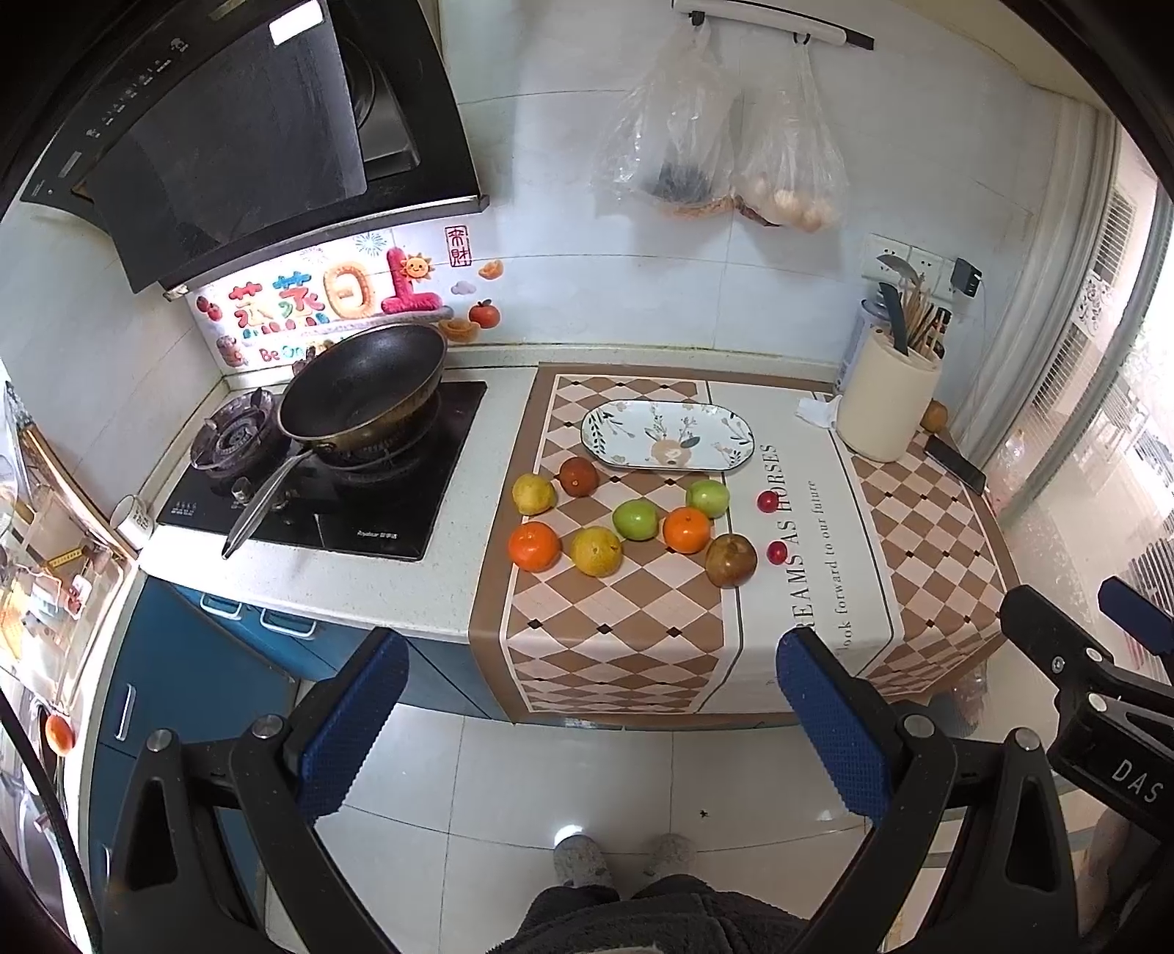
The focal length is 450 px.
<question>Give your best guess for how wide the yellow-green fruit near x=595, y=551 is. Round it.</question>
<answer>6 centimeters</answer>
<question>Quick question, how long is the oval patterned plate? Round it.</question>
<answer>28 centimeters</answer>
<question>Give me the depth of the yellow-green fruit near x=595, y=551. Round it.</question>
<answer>54 centimeters</answer>
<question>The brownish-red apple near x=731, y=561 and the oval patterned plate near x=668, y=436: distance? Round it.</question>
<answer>27 centimeters</answer>
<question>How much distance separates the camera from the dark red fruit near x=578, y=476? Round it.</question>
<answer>62 centimeters</answer>
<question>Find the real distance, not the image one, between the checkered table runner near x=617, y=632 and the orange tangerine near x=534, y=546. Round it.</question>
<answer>15 centimeters</answer>
